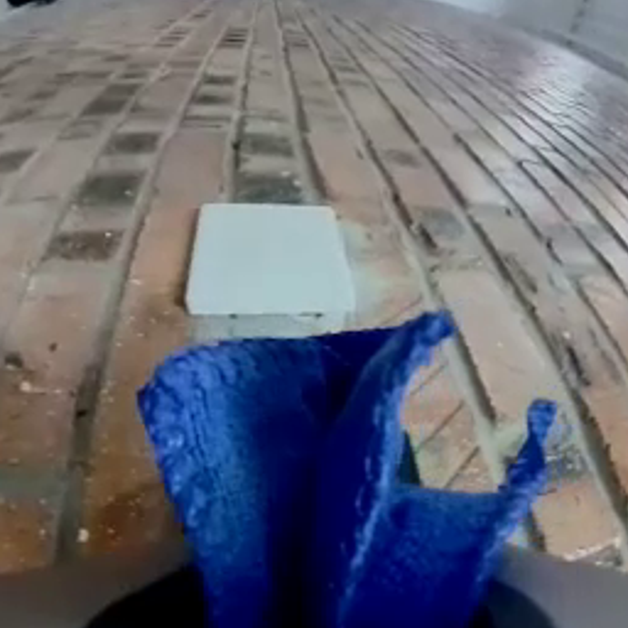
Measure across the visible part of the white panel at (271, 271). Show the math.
Real size ≈ 9.1 cm
Endpoints: (187, 271), (352, 271)
Size in the image = 352 - 187 = 165 px
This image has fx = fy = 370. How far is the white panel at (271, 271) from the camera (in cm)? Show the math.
Distance = focal length · real size / size in the image = 370 · 9.1 / 165 = 20.4 cm
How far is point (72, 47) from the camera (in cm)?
51.1
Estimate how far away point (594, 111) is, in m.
0.711
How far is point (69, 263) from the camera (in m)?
0.190
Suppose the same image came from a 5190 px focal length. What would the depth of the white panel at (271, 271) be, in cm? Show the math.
Distance = focal length · real size / size in the image = 5190 · 9.1 / 165 = 286.2 cm
